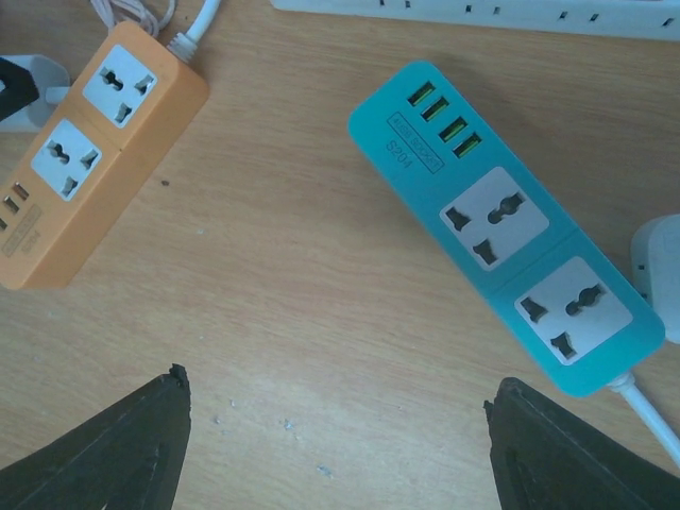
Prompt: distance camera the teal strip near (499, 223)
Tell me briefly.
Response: The teal strip near (499, 223) sits 17.7 cm from the camera.

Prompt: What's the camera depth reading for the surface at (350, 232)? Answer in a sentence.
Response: The image puts the surface at (350, 232) at a depth of 22.1 cm.

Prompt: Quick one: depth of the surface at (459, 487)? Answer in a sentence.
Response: The surface at (459, 487) lies at roughly 20.5 cm from the camera.

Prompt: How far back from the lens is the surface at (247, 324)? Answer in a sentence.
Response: The surface at (247, 324) appears at a camera distance of 23.2 cm.

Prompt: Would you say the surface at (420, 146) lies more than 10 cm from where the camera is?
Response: Yes.

